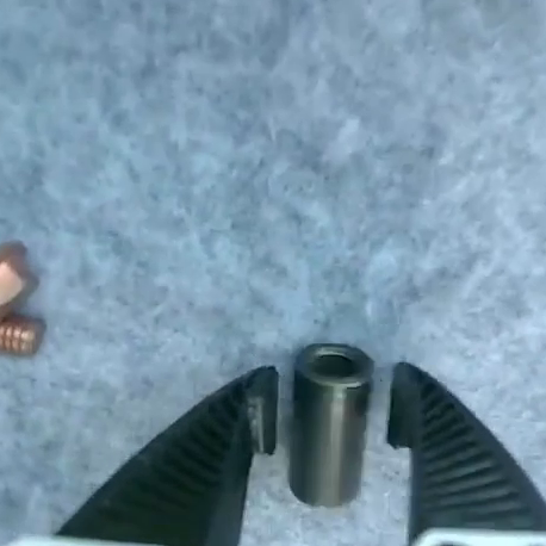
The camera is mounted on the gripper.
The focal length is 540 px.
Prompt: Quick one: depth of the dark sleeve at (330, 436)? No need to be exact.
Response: About 0.11 m.

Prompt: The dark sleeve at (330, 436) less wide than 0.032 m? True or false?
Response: True.

